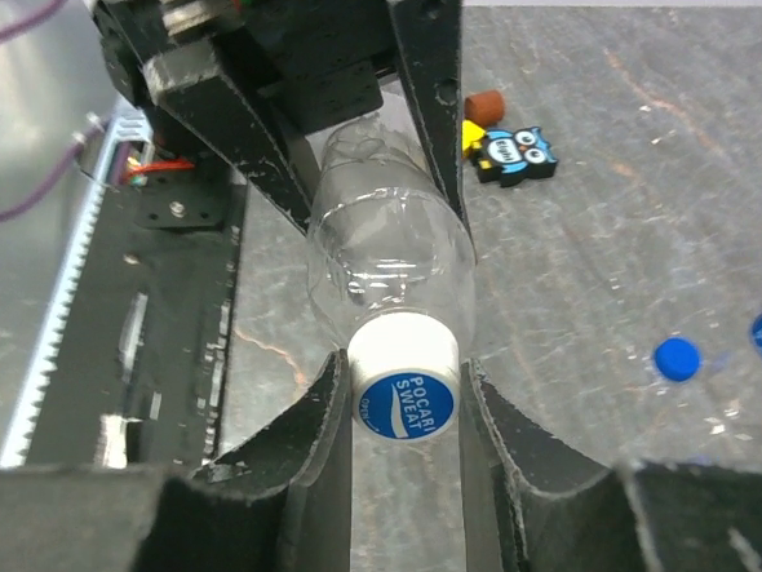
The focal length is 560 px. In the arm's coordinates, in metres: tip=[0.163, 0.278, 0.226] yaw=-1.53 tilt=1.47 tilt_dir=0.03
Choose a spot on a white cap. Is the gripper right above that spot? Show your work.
White cap: pixel (402, 349)
Spot straight below the gripper: (411, 365)
Error right in the picture ≈ -0.003 m
Error up in the picture ≈ -0.001 m
Picture right, in the arm's axes = (cos(yaw), sin(yaw)) = (cos(-1.53), sin(-1.53)) = (0.041, -0.999)
Picture up, in the arm's axes = (-sin(yaw), cos(yaw)) = (0.999, 0.041)
Move = error right * picture right + error up * picture up = -0.003 * (0.041, -0.999) + (-0.001) * (0.999, 0.041) = (-0.001, 0.003) m
Target = tip + move = (0.163, 0.278) + (-0.001, 0.003) = (0.162, 0.281) m
Distance to move = sqrt((-0.001)^2 + 0.003^2) = 0.003 m
Lined up (within 0.02 m)? 0.003 < 0.02, so yes
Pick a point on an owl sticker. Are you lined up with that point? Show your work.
Owl sticker: pixel (513, 155)
Spot straight below the gripper: (411, 365)
Error right in the picture ≈ 0.095 m
Error up in the picture ≈ 0.303 m
Picture right, in the arm's axes = (cos(yaw), sin(yaw)) = (cos(-1.53), sin(-1.53)) = (0.041, -0.999)
Picture up, in the arm's axes = (-sin(yaw), cos(yaw)) = (0.999, 0.041)
Move = error right * picture right + error up * picture up = 0.095 * (0.041, -0.999) + 0.303 * (0.999, 0.041) = (0.307, -0.082) m
Target = tip + move = (0.163, 0.278) + (0.307, -0.082) = (0.470, 0.196) m
Distance to move = sqrt(0.307^2 + (-0.082)^2) = 0.318 m
Lined up (within 0.02 m)? 0.318 >= 0.02, so no
